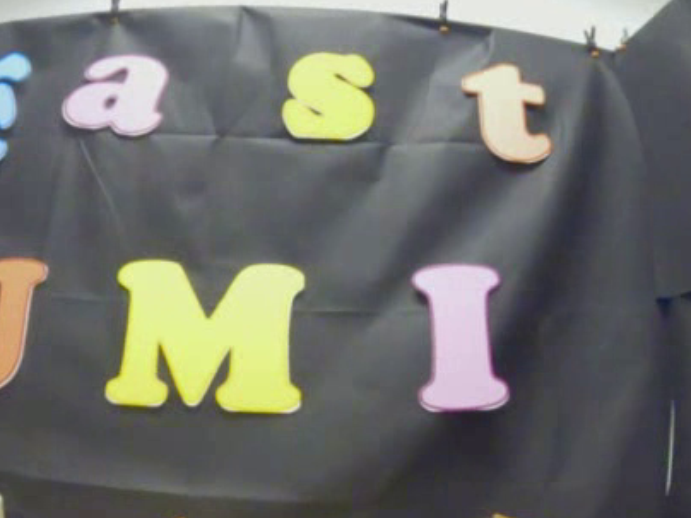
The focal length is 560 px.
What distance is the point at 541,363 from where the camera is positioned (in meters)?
0.979

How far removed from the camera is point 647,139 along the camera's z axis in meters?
1.086

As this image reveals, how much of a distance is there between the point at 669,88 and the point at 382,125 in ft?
2.118

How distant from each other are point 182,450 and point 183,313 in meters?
0.282

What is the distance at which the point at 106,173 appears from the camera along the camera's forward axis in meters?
1.039

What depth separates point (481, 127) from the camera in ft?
3.709

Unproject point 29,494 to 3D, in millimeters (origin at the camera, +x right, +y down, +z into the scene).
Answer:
(-588, 479, 805)

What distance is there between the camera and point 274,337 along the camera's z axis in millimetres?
970

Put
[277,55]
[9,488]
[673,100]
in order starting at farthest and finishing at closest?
1. [277,55]
2. [673,100]
3. [9,488]

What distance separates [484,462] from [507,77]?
0.947 meters

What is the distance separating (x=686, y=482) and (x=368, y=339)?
2.303 feet

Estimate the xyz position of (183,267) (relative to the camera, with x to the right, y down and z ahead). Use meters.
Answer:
(-0.302, 0.014, 0.997)

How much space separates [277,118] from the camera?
1126 mm

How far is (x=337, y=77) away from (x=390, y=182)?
12.63 inches

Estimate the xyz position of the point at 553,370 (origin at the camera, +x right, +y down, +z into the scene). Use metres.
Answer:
(0.399, 0.232, 0.974)

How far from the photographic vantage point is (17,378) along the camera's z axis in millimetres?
876

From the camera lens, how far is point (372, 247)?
3.379 ft

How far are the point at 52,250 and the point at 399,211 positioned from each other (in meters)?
0.685

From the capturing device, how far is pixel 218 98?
3.732ft

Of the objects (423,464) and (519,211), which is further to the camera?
(519,211)

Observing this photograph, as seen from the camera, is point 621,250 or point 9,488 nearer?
point 9,488

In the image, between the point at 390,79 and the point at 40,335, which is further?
the point at 390,79

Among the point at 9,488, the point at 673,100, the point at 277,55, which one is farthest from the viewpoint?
the point at 277,55
